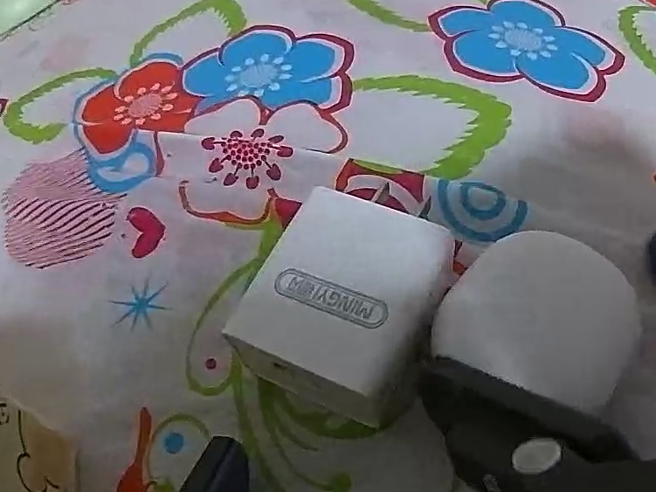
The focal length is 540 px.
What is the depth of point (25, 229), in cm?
16.2
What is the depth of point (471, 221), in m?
0.15
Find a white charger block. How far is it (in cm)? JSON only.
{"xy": [343, 298], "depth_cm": 11.6}
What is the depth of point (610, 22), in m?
0.22
